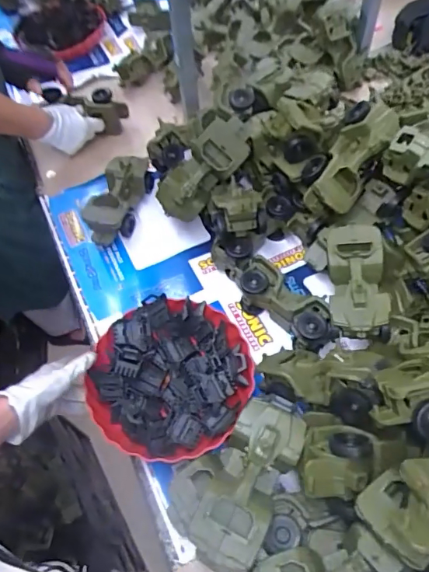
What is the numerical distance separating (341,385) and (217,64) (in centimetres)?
82.9

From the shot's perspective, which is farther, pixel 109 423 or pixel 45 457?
pixel 45 457

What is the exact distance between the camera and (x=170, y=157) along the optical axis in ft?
2.845

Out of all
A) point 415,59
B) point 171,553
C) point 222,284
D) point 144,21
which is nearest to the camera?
point 171,553

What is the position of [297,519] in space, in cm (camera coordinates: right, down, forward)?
(9.9, 27.9, 54.0)

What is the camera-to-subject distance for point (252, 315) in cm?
75.8

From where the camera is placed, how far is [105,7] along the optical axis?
121.5cm

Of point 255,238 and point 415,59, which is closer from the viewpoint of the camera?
point 255,238

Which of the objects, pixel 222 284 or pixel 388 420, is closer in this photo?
pixel 388 420

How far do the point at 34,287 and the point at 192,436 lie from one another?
737mm

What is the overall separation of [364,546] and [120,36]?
1.254m

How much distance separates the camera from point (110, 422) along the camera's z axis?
0.653m

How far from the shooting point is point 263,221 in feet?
2.418

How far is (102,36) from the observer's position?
116.0 cm

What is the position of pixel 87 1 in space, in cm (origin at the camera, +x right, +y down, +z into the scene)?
(-33.7, -75.4, 119.8)

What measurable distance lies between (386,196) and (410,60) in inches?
19.81

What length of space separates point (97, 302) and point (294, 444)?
447 mm

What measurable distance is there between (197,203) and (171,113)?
0.380 meters

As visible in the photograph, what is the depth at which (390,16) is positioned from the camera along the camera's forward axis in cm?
128.4

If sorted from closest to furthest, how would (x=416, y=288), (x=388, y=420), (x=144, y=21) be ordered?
(x=388, y=420), (x=416, y=288), (x=144, y=21)

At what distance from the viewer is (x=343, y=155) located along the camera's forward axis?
2.345 feet

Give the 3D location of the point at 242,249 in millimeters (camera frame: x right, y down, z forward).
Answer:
(45, -61, 741)

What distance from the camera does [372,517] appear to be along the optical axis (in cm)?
43.0
